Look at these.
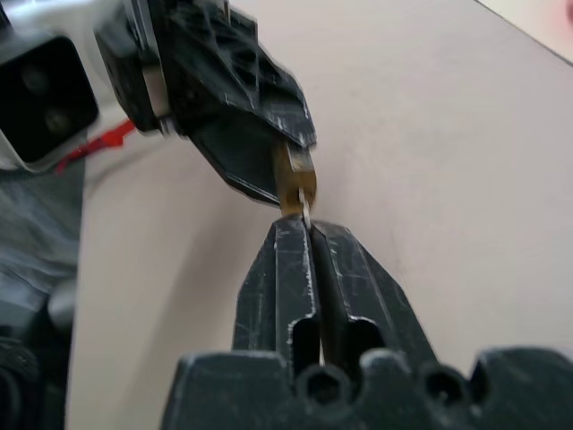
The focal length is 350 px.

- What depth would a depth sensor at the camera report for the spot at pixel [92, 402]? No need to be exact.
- 20 cm, roughly.
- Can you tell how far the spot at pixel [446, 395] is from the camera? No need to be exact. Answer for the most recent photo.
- The spot at pixel [446, 395] sits about 5 cm away.
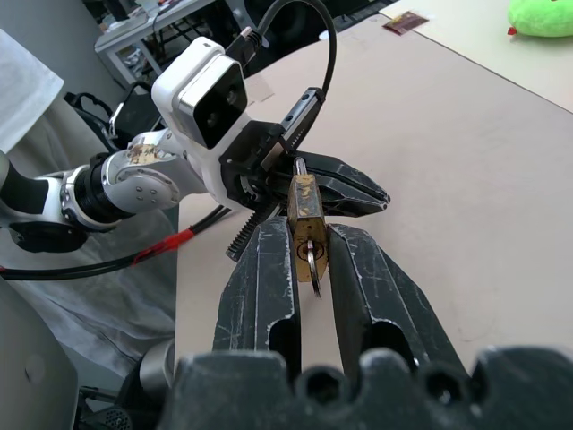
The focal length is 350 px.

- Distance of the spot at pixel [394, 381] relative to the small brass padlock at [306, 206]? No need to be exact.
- approx 6 cm
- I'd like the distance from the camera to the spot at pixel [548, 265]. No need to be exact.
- About 22 cm from the camera.
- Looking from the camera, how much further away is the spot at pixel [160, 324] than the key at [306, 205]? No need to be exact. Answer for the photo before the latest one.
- Around 11 cm deeper.
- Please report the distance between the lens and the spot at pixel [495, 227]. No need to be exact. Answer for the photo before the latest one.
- About 22 cm.
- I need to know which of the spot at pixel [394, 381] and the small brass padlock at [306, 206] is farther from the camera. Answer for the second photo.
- Looks like the small brass padlock at [306, 206].
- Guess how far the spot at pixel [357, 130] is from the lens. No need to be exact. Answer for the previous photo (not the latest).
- It's roughly 28 cm from the lens.
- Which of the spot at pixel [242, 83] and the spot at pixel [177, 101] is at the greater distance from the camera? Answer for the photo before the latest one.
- That's the spot at pixel [177, 101].
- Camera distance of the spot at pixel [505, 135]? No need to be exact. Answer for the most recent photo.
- Depth: 30 cm.
